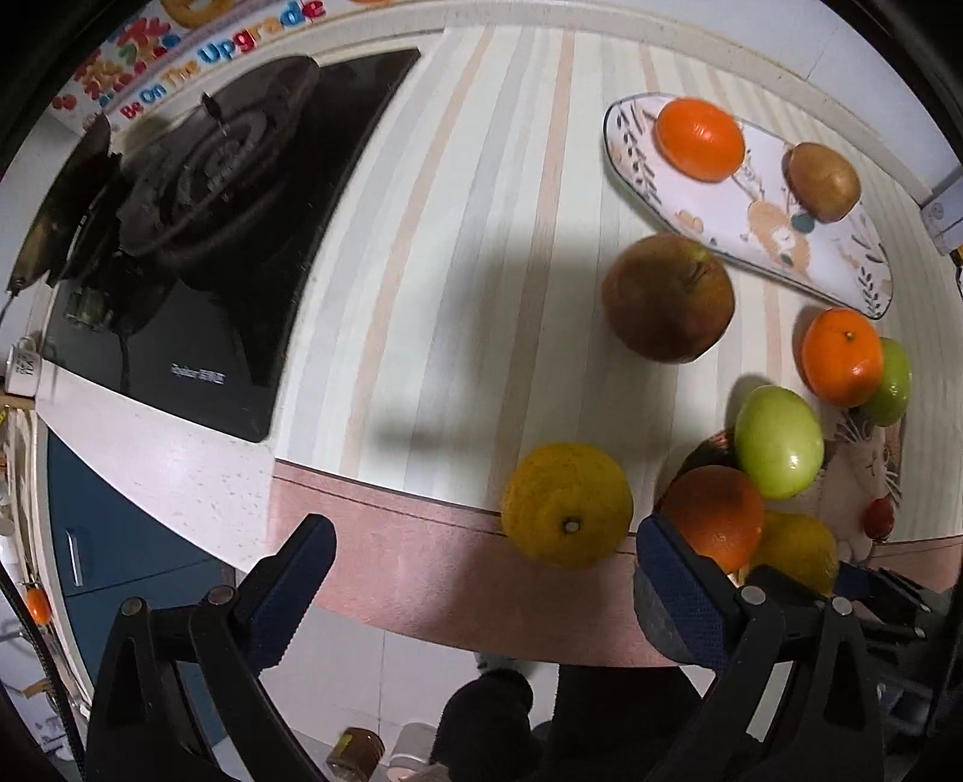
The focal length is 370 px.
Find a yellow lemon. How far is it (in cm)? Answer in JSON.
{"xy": [566, 500], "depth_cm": 13.1}
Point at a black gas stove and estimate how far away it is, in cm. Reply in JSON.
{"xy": [195, 248], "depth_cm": 22.4}
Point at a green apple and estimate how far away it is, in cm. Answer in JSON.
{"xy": [777, 430], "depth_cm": 13.5}
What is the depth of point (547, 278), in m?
0.199
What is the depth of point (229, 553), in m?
0.200
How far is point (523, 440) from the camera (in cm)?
19.0
